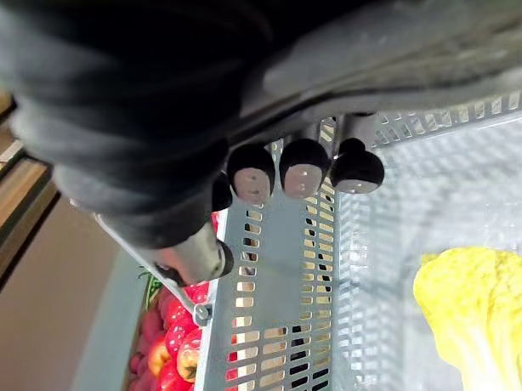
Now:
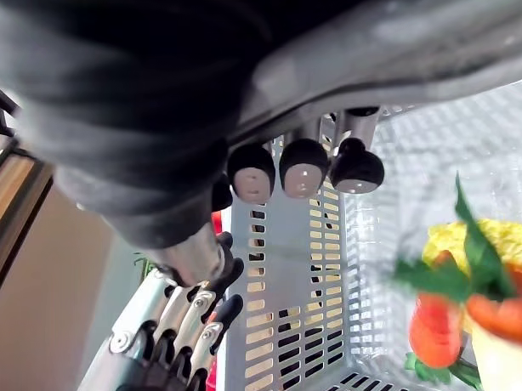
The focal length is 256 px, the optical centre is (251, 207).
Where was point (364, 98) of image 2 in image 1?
on the gripper
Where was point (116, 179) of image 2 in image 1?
on the gripper
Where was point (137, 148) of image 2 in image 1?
on the gripper
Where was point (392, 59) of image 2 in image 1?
on the gripper
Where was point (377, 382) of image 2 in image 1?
out of view
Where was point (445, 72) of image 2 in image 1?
on the gripper
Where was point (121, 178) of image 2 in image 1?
on the gripper
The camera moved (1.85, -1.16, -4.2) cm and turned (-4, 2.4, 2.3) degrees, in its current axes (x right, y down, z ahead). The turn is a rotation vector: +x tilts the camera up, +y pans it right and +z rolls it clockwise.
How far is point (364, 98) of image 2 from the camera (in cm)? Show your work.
In image 1: it moves with the camera, so can't triangulate
Estimated depth: about 7.0 cm
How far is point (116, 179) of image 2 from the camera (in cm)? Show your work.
In image 1: it moves with the camera, so can't triangulate
Estimated depth: about 6.0 cm
